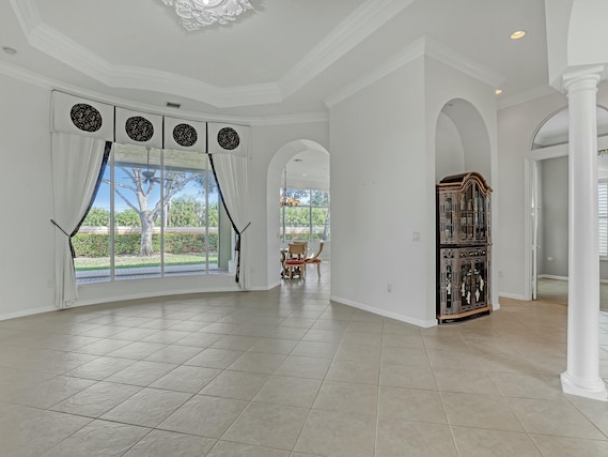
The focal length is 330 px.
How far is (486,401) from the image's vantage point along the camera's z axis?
239 centimetres

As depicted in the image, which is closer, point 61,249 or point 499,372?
point 499,372

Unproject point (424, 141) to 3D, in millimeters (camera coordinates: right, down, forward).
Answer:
(1523, -1090, 4152)

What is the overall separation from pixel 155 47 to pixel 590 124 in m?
5.13

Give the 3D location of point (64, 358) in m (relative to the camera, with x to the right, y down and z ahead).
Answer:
(-2.36, 1.28, 3.33)

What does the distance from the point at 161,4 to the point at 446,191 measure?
13.4ft

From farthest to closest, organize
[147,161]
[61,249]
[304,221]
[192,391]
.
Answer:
[304,221], [147,161], [61,249], [192,391]

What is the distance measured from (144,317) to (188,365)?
6.99 ft

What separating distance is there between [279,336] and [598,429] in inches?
112

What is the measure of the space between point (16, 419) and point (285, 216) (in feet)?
36.5

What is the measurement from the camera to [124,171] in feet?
20.3

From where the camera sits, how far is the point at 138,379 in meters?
2.86

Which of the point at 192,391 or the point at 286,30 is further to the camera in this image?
the point at 286,30

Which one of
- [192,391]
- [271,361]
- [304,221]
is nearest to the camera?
[192,391]

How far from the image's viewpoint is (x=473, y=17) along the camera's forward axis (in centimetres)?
363

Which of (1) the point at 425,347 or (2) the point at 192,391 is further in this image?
(1) the point at 425,347

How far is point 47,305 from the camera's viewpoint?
5.17m

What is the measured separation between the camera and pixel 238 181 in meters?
6.82

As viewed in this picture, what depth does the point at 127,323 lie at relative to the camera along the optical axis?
4.54m

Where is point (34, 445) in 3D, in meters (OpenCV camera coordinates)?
(-1.58, 1.27, 1.98)

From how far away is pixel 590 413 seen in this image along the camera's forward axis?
222cm

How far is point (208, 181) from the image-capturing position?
6931mm

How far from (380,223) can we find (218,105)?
3.76m
